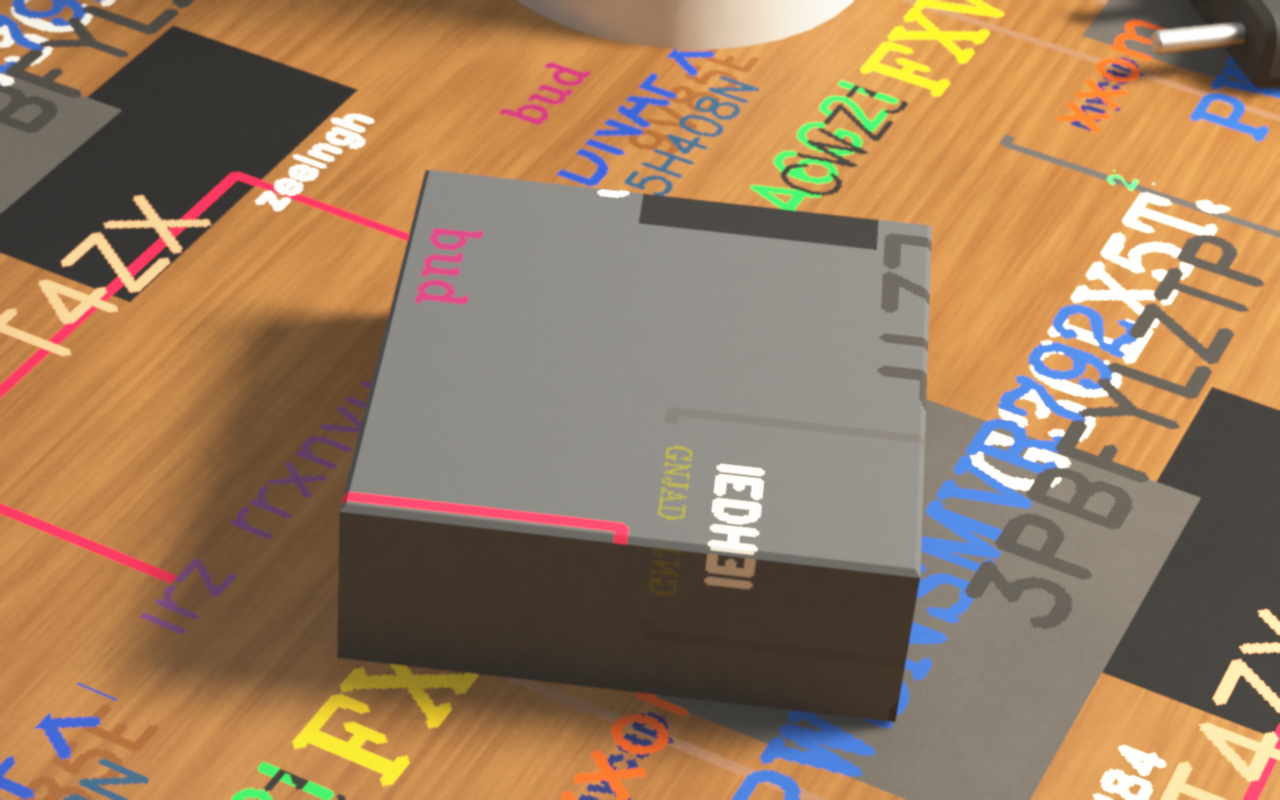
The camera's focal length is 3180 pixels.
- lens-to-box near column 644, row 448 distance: 439 millimetres
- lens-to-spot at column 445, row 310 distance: 460 millimetres
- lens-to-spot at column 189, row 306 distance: 503 millimetres
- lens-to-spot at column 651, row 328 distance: 460 millimetres
